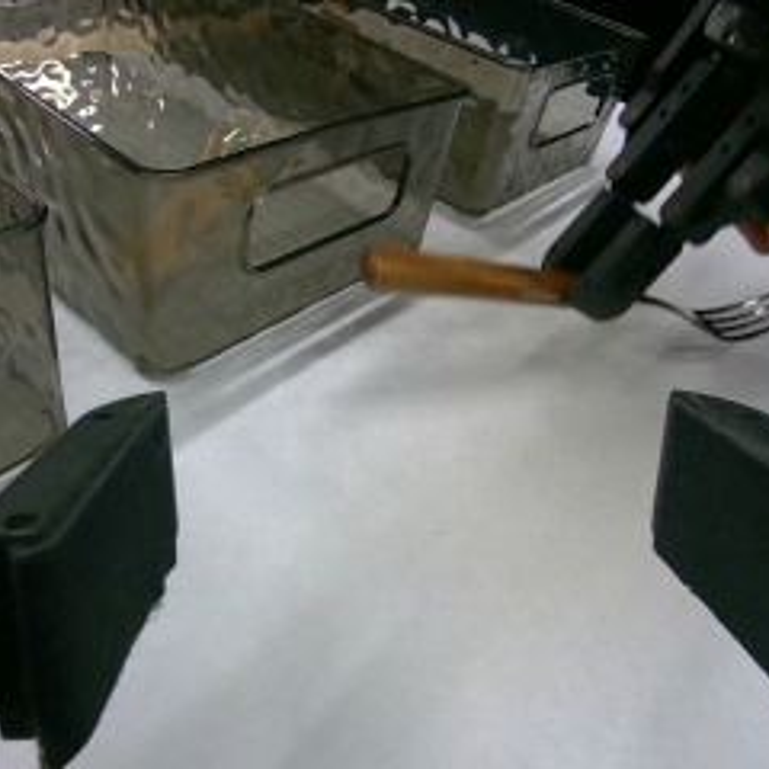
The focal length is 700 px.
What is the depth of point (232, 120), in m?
0.378
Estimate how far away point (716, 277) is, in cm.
36.3
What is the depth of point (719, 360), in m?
0.308
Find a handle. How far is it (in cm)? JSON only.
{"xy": [405, 270], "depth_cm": 23.8}
